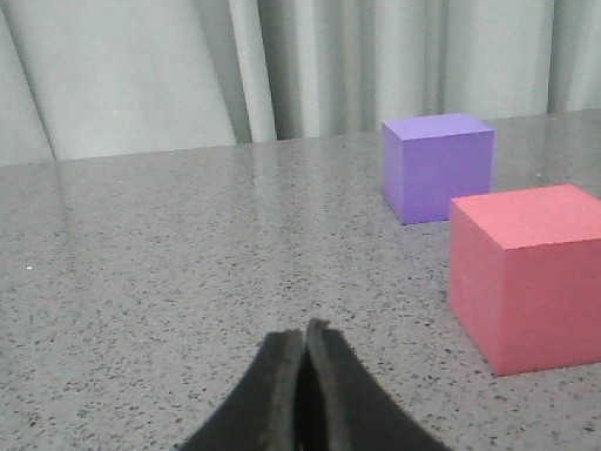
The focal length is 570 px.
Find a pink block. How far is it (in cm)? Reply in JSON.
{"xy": [549, 263], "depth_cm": 22.3}
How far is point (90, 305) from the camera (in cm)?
32.5
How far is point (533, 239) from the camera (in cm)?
22.4
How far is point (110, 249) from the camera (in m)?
0.396
